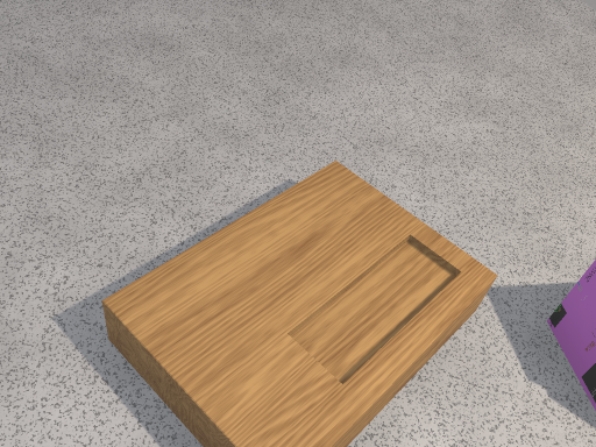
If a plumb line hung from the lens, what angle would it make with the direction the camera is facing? around 44 deg
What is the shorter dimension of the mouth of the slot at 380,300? around 4 cm
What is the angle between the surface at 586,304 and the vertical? around 0 deg
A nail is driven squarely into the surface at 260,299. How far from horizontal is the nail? around 90 deg
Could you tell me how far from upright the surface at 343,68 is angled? around 90 deg
